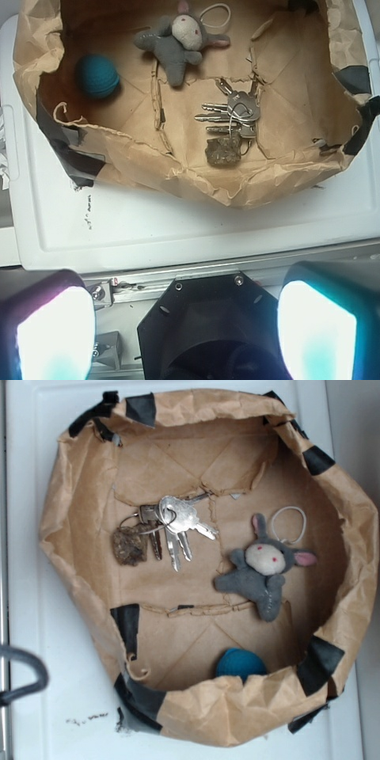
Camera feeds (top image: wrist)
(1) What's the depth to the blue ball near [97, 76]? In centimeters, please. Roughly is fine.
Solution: roughly 24 cm
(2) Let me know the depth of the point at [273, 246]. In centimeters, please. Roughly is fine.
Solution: roughly 27 cm
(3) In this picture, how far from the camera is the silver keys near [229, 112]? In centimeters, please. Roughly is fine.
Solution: roughly 27 cm
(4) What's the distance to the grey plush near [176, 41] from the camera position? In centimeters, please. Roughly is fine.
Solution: roughly 24 cm
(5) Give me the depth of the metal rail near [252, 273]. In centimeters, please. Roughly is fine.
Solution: roughly 27 cm
